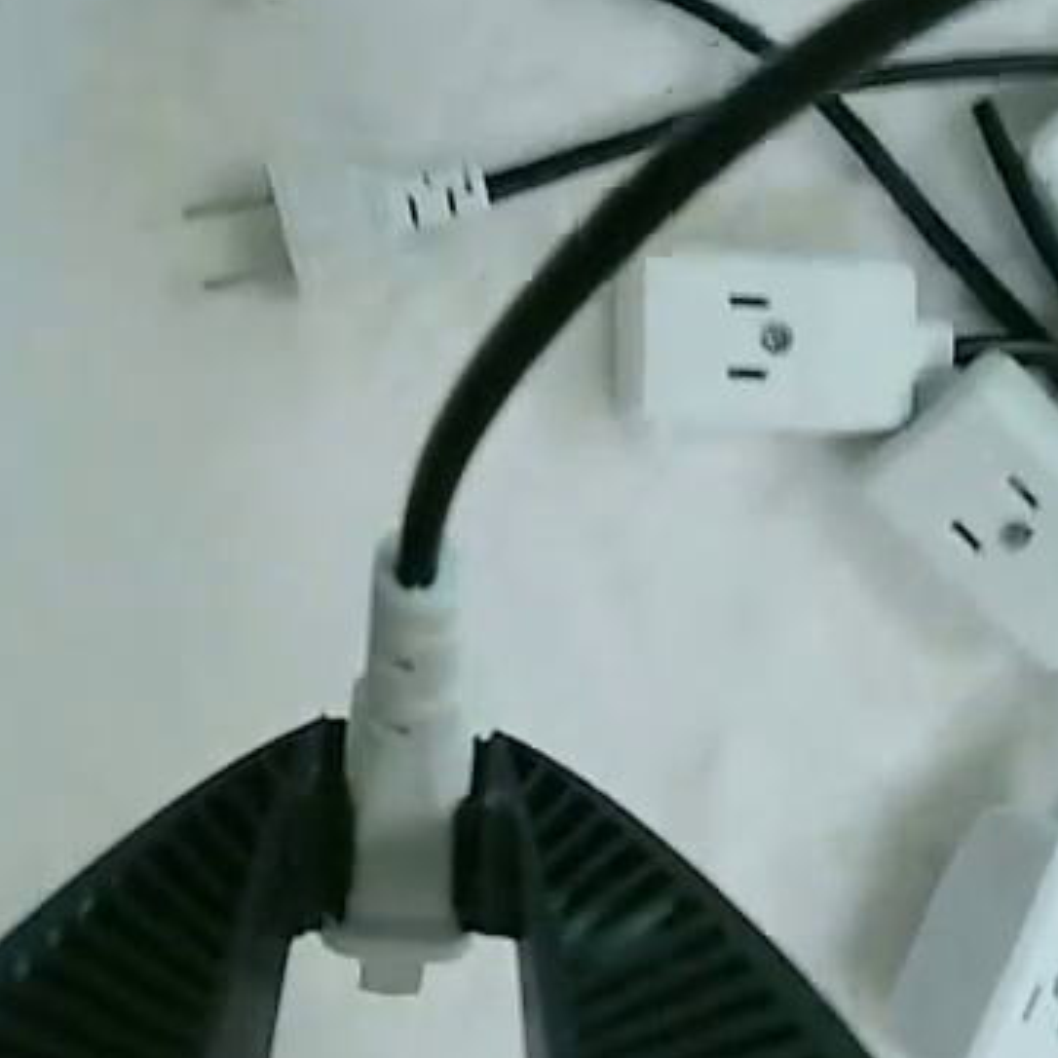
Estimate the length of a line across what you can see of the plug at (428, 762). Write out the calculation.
Actual span ≈ 1.2 cm
Edge pixels: (347, 759), (473, 765)
Apparent span = √((473 − 347)² + (765 − 759)²) = 126 px
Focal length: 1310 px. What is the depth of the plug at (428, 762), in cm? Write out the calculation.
Depth = focal length × actual span / apparent span = 1310 × 1.2 / 126 = 12.5 cm
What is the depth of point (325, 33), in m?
0.235
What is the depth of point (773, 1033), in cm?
9.1
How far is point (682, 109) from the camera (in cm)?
23.8
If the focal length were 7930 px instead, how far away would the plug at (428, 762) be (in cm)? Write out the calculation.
Depth = focal length × actual span / apparent span = 7930 × 1.2 / 126 = 75.5 cm
